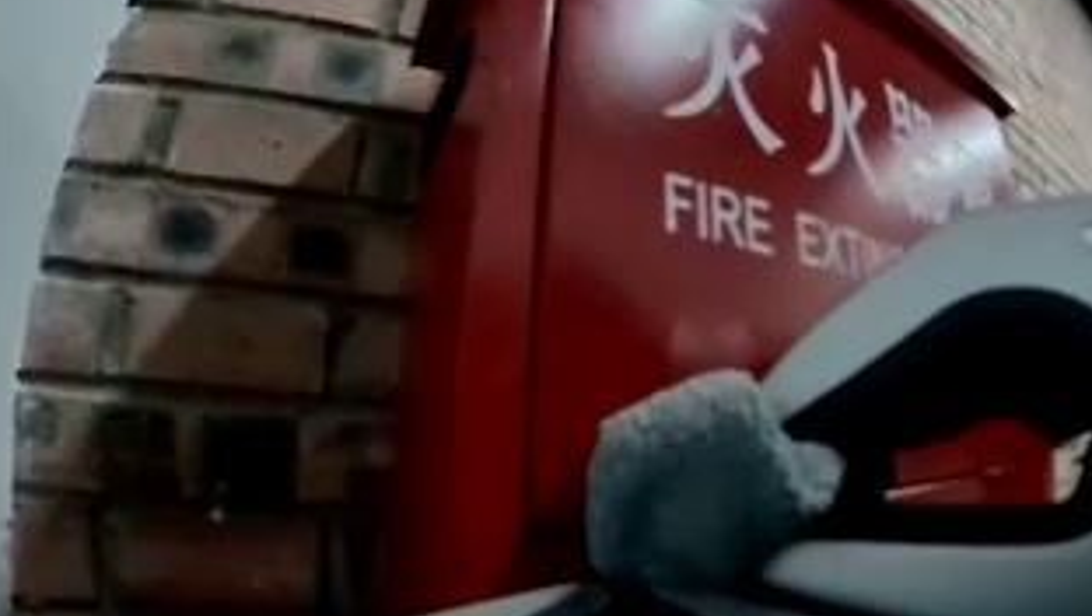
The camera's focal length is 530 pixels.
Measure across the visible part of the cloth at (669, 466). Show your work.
True size ≈ 4.1 cm
Edges: (616, 413), (765, 562)
Size in pixels = √((765 - 616)² + (562 - 413)²) = 211 px
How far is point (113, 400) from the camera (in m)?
0.22
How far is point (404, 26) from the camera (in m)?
0.32
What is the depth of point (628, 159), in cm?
13.7
